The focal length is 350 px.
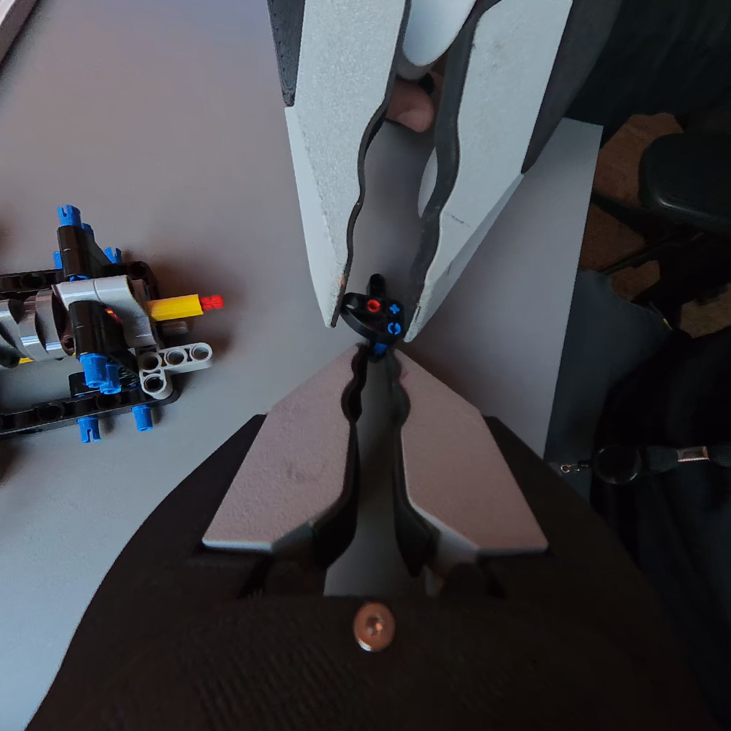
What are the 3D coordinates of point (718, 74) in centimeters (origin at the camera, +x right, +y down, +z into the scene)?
(21.5, -17.6, 21.4)

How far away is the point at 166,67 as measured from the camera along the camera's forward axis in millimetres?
177

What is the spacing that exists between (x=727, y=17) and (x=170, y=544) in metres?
0.342

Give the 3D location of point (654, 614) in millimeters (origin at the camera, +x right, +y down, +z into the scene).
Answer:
(46, 39, 51)

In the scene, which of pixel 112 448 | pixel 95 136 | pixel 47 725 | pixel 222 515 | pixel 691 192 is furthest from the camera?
pixel 691 192

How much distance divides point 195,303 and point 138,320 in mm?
18

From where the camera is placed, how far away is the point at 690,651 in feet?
0.631

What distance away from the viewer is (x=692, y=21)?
0.190m

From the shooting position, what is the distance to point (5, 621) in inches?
4.22

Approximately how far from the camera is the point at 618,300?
1.123ft

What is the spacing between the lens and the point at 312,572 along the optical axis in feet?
0.231

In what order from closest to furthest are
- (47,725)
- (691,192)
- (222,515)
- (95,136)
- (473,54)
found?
(47,725), (222,515), (473,54), (95,136), (691,192)

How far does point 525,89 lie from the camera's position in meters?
0.101

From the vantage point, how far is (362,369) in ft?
0.405

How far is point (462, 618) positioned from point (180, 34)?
262 mm

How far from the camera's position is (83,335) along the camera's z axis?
9.9 cm

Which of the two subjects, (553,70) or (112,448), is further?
(112,448)

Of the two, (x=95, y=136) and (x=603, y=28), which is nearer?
(x=603, y=28)

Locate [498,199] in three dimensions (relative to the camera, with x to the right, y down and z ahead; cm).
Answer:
(4.2, -5.1, 11.0)

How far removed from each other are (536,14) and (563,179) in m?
0.139

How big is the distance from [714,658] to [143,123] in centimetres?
40.5

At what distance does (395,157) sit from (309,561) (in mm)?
194

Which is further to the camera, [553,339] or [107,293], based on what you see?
[553,339]
